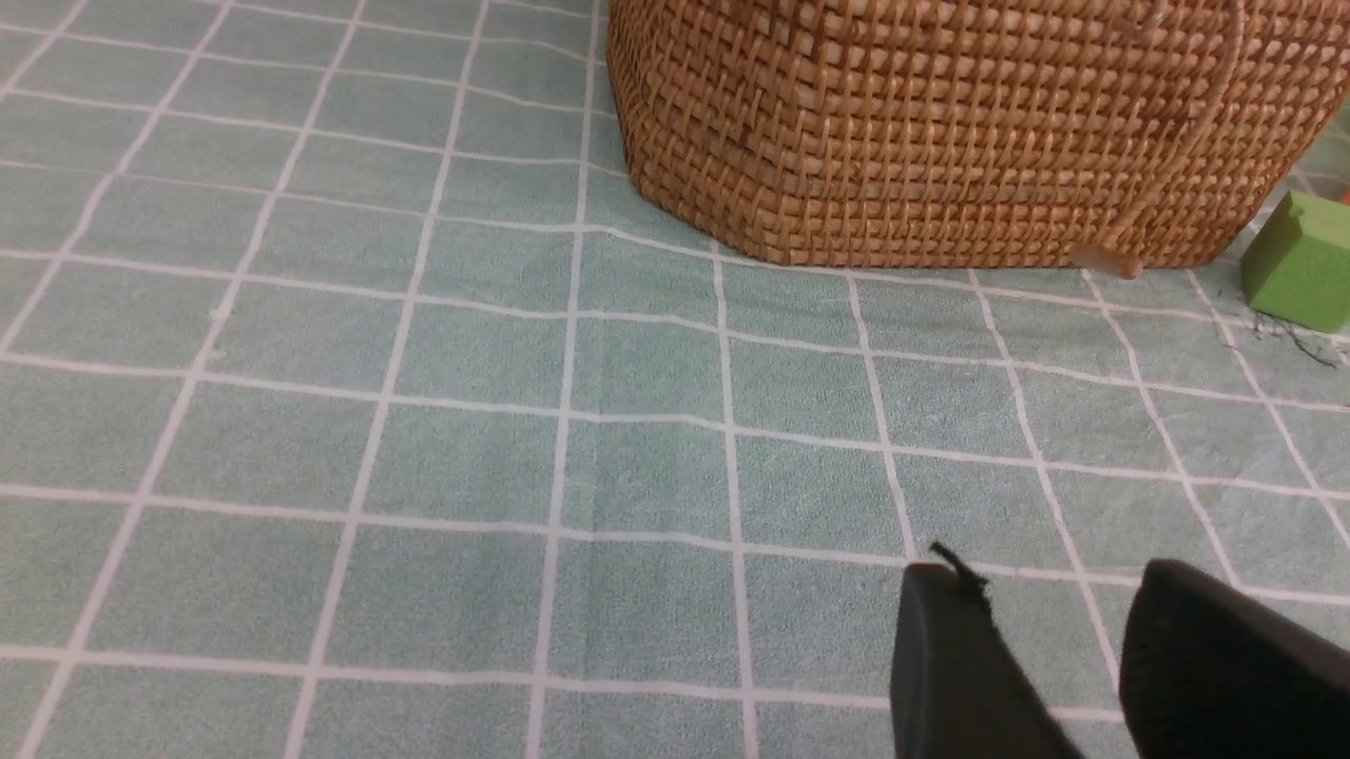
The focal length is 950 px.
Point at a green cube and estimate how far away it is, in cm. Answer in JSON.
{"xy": [1300, 258], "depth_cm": 35.2}
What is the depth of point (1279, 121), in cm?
32.8
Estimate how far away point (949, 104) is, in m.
0.30
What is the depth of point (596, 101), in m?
0.39
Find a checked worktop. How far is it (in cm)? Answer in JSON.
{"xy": [422, 422], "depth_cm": 25.3}
